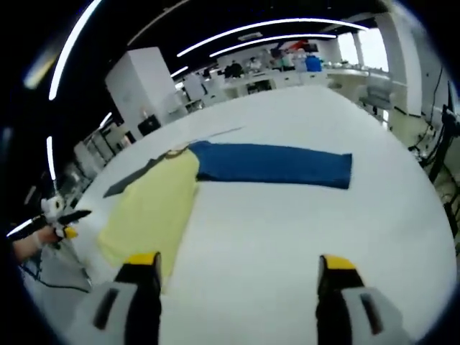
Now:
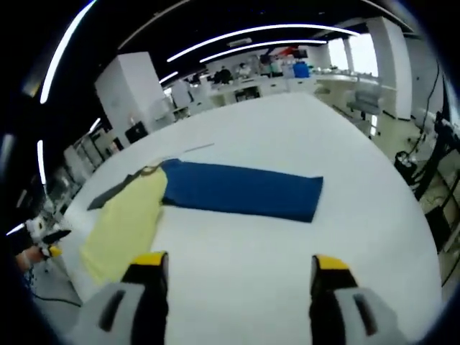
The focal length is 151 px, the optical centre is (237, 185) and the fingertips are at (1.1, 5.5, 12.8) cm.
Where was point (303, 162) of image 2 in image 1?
[330, 143]
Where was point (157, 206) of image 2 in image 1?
[191, 183]
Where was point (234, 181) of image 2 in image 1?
[271, 156]
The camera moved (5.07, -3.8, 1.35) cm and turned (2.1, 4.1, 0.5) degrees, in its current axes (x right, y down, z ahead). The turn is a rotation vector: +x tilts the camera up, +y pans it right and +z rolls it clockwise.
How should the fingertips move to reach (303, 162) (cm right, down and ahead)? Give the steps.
Same point in image 1: (330, 143)
Lens distortion: too large to triangulate
Depth by eye: about 27.3 cm
Right of the camera: about 12.9 cm
Down from the camera: about -4.4 cm
Offset = (right, down, depth) - fingertips = (12.9, -4.4, 27.3) - (1.1, 5.5, 12.8) = (11.8, -9.9, 14.5) cm
Would the fingertips close on that exact spot? no
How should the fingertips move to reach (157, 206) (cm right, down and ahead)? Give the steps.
Same point in image 1: (191, 183)
Lens distortion: too large to triangulate
Depth by eye: about 29.3 cm
Right of the camera: about -17.5 cm
Down from the camera: about 4.6 cm
Offset = (right, down, depth) - fingertips = (-17.5, 4.6, 29.3) - (1.1, 5.5, 12.8) = (-18.6, -0.9, 16.5) cm
Would the fingertips close on that exact spot? no
